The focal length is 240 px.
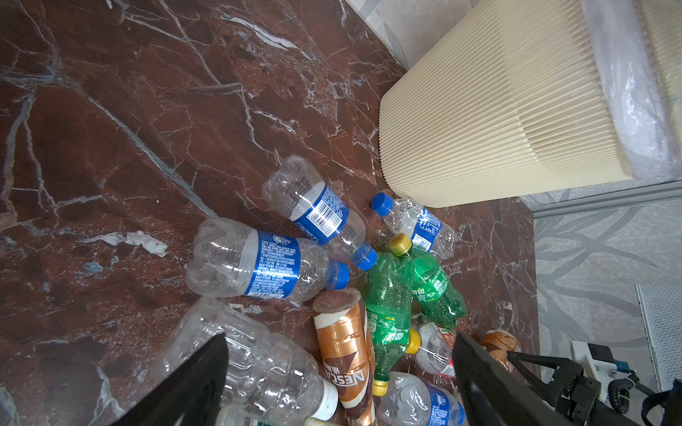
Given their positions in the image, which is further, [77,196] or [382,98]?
[382,98]

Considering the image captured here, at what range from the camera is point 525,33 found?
22.8cm

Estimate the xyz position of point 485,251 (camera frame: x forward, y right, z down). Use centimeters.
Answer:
(55.9, 34.0, 8.5)

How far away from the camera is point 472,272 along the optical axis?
512mm

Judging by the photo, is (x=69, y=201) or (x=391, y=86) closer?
(x=69, y=201)

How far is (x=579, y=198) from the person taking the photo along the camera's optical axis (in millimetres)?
734

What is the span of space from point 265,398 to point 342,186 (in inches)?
9.60

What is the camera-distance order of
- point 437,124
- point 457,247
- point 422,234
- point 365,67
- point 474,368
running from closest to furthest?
point 474,368 < point 437,124 < point 422,234 < point 365,67 < point 457,247

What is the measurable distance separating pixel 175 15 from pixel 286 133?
16.0cm

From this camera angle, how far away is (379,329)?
286 millimetres

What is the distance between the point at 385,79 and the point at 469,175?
252 millimetres

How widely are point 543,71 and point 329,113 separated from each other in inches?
9.69

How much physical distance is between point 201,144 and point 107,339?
176 millimetres

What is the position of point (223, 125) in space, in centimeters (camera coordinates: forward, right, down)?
(26.7, -13.0, -9.1)

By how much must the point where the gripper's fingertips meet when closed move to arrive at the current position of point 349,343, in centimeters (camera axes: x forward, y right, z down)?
(15.0, 1.1, 7.4)

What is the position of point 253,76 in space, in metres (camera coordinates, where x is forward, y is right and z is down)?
(0.298, -0.108, -0.158)

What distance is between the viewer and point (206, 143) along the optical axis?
254mm

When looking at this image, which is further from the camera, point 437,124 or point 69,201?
point 437,124

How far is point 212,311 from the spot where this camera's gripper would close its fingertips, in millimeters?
137

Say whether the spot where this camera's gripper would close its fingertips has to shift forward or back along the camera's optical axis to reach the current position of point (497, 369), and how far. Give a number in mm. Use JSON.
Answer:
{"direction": "back", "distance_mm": 21}

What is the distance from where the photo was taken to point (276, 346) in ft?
0.682

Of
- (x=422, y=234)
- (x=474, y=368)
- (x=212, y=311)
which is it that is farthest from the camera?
(x=422, y=234)

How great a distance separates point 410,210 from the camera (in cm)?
37.3

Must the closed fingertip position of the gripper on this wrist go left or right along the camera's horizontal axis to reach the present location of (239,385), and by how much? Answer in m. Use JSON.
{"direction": "left", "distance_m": 0.075}

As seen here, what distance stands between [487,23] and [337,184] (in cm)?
24.4

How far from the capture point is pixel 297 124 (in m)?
0.323

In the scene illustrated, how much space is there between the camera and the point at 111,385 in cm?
18.4
